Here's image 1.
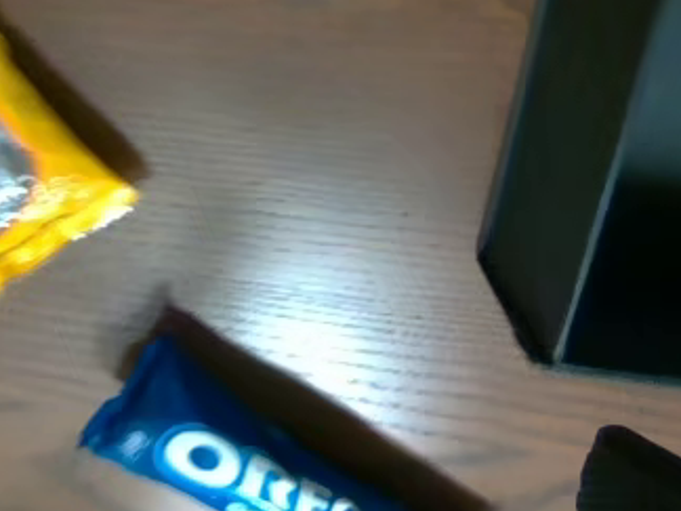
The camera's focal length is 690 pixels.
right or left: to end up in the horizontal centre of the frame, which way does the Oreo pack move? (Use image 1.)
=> right
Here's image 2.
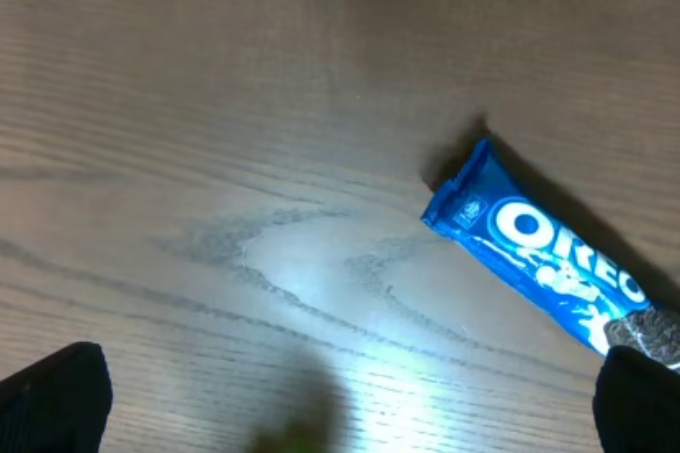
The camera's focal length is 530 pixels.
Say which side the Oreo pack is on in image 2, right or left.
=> right
